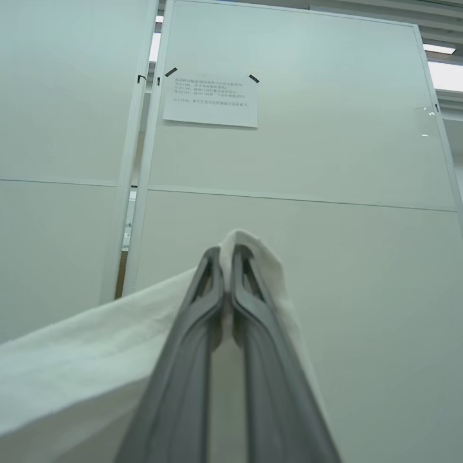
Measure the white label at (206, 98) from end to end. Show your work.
Physical size: about 29.8 cm
Edge pixels: (165, 95), (257, 102)
Size in pixels = sqrt((257 - 165)^2 + (102 - 95)^2) = 92 px
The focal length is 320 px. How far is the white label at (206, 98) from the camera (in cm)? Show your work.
Depth = focal length * physical size / size in pixels = 320 * 29.8 / 92 = 103.7 cm
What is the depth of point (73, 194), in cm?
87.7
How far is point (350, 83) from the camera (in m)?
1.10
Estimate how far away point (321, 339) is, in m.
0.81
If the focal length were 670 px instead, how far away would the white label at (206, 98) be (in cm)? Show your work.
Depth = focal length * physical size / size in pixels = 670 * 29.8 / 92 = 217.0 cm
